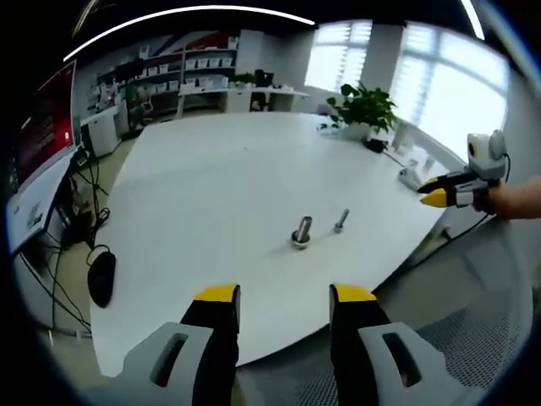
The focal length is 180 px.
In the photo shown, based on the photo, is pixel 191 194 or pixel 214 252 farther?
pixel 191 194

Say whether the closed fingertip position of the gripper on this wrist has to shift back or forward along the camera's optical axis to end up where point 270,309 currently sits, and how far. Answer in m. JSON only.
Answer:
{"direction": "forward", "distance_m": 0.113}

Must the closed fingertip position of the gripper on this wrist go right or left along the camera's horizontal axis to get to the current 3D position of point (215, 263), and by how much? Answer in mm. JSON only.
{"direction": "left", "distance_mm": 110}

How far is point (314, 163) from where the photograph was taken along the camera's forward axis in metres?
0.607

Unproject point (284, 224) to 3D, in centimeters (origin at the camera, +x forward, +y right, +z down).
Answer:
(37.3, 0.6, 3.8)

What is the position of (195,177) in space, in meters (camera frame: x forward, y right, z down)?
(0.454, -0.239, -0.080)

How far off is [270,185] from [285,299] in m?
0.295

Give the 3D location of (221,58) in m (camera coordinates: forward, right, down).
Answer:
(3.659, -1.726, -4.243)

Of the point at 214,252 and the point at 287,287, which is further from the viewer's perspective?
the point at 214,252

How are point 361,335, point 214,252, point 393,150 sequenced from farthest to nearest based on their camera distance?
point 393,150
point 214,252
point 361,335

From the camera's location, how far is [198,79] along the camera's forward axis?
383.0cm

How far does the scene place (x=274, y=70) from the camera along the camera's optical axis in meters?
4.351

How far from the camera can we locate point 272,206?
1.342 ft

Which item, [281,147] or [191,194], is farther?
[281,147]

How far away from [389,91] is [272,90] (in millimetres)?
2146

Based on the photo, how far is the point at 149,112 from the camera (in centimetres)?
341.6

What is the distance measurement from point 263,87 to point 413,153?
332.5 centimetres

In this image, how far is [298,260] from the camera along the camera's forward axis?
1.024 feet

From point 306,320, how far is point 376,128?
1104mm

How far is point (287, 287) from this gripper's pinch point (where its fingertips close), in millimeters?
167

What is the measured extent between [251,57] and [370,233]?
5.764 m

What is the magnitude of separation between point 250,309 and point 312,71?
15.545ft

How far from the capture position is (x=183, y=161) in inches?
20.03

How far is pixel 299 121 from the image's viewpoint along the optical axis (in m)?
1.040

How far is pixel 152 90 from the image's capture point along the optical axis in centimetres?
335.0

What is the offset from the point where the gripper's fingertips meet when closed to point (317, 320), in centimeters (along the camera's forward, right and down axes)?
(10.6, 5.7, 12.4)

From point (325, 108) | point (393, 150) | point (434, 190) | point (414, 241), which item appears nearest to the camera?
point (434, 190)
